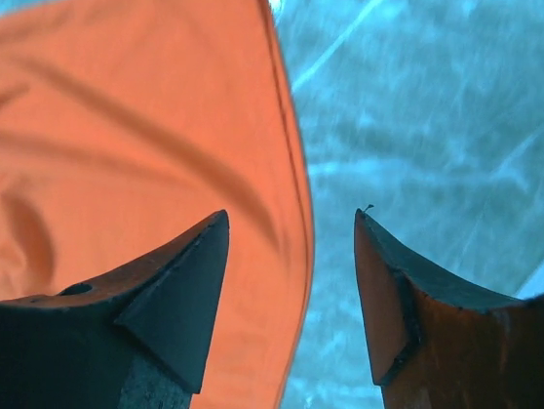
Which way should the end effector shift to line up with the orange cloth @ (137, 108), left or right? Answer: Pretty sure it's left.
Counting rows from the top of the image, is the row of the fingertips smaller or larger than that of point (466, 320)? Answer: The row number is smaller for the fingertips.
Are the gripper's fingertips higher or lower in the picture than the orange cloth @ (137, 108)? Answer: In the picture, the gripper's fingertips appear lower than the orange cloth @ (137, 108).
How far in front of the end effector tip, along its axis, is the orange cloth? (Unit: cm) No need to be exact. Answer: About 10 centimetres, forward only.
